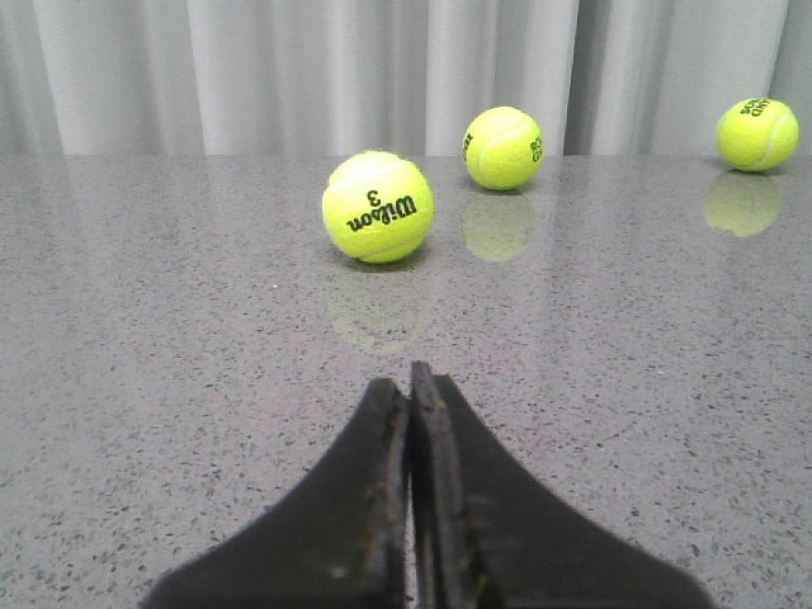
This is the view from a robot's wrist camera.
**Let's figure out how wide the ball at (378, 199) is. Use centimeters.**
6.3 cm

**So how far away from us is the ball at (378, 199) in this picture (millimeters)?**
350 mm

